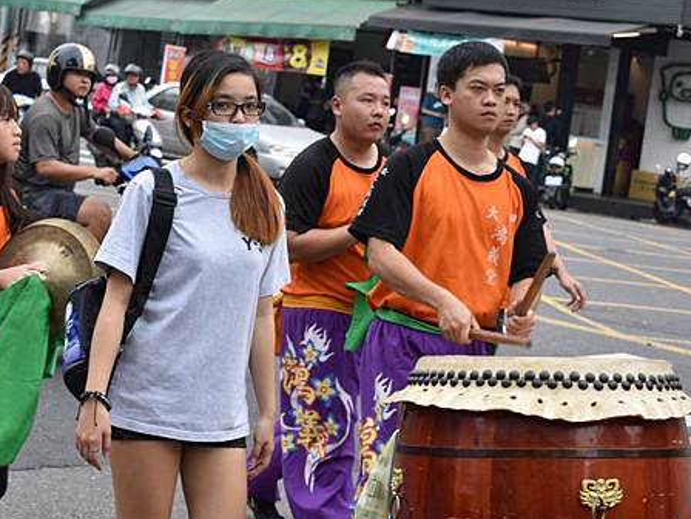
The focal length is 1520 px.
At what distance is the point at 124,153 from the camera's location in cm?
904

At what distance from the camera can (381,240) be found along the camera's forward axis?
461 centimetres

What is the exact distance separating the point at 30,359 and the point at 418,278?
3.76ft

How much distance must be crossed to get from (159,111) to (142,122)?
6287 mm

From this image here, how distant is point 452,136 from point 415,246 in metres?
0.36

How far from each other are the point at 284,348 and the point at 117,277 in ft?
6.79

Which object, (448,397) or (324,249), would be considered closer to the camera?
(448,397)

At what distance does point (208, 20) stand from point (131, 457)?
1200 inches

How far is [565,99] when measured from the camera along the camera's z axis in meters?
29.3

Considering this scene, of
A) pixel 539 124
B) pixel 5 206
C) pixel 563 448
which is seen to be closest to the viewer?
pixel 563 448

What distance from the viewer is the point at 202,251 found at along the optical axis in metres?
3.89

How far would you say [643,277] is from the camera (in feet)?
53.7

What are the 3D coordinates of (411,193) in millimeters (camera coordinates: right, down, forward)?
(200, -200, 4636)

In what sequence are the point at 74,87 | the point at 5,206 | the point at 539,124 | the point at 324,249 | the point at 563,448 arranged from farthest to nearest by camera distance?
1. the point at 539,124
2. the point at 74,87
3. the point at 324,249
4. the point at 5,206
5. the point at 563,448

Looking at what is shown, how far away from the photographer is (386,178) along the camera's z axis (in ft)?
15.3

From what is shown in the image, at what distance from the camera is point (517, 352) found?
1060 cm

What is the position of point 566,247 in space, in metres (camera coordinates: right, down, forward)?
(2.71, -0.14, 18.68)

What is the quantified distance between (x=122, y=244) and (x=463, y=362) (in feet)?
2.99

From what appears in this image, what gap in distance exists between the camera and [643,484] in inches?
139

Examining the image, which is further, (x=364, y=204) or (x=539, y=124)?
(x=539, y=124)

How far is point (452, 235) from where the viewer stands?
4652 millimetres

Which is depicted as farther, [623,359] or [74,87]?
[74,87]

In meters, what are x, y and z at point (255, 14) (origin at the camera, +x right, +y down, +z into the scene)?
(-1.96, -5.32, 32.97)
